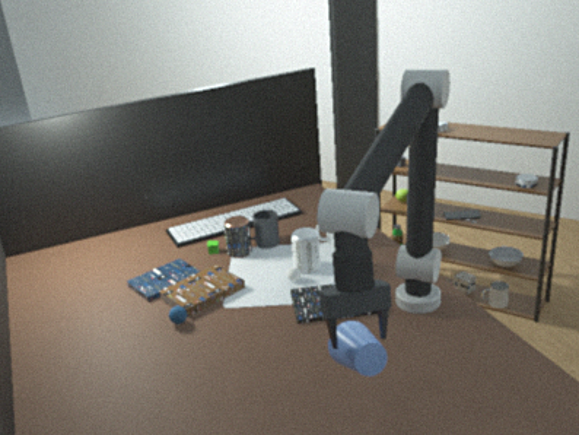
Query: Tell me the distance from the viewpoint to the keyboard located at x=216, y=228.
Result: 2.13 m
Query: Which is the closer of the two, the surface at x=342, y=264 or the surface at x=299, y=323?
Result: the surface at x=342, y=264
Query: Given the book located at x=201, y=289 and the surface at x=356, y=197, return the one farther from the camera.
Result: the book located at x=201, y=289
